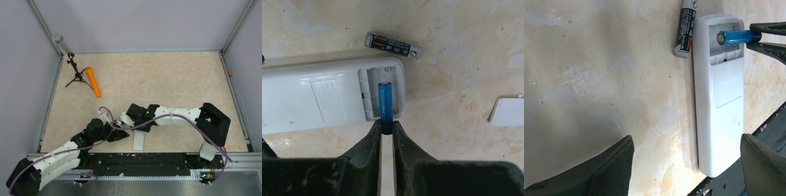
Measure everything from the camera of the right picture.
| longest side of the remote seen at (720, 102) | 5.2 inches |
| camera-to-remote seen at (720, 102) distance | 7.8 inches |
